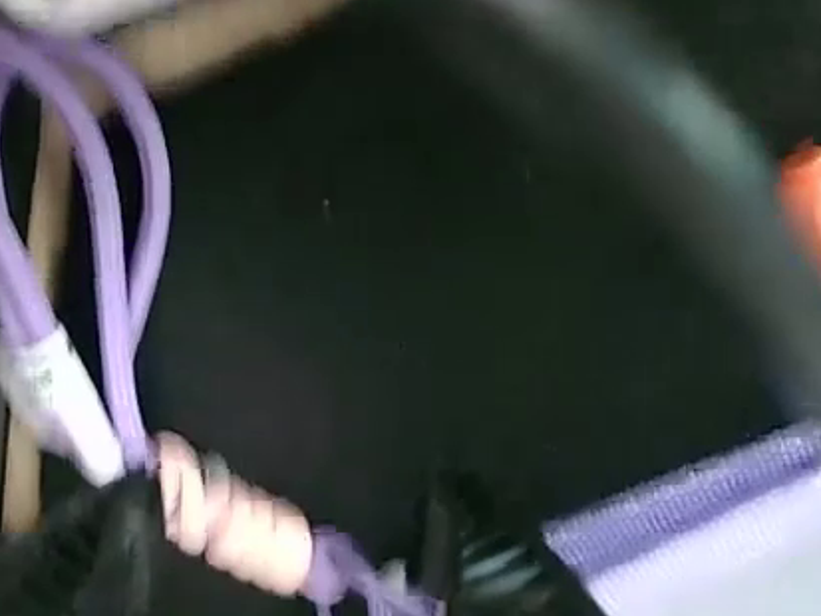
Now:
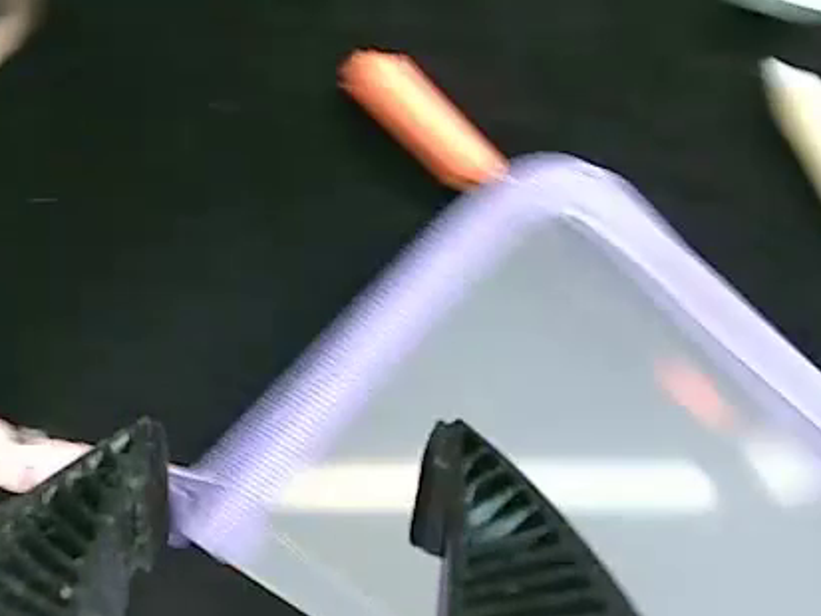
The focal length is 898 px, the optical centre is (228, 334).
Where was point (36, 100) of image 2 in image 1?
[369, 82]
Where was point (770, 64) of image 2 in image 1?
out of view
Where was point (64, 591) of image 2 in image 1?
on the gripper
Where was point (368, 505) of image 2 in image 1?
out of view
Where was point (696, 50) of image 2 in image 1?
out of view
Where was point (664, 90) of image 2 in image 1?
out of view
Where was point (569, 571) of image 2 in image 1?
on the gripper
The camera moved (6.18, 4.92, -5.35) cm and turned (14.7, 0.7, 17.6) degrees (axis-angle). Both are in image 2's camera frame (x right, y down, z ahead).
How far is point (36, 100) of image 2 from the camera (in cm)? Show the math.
Same point in image 1: (369, 82)
Lens distortion: small
With the camera's turn undone = (369, 82) rotated by (-14.7, -0.7, -17.6) degrees = (307, 288)
Disparity in x = 307 - 36 = 271 px
Pixels from centre = 307 - 228 = 79 px
Depth = (focal length * move right - pixels from centre * move ahead) / disparity = (898 * 6.18 - 79 * (-5.35)) / 271 = (5549.64 - (-422.65)) / 271 = 5972.29 / 271 = 22.0 cm
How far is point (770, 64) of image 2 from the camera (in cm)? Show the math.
Same point in image 1: out of view, so can't triangulate
Estimated depth ≈ 23.5 cm
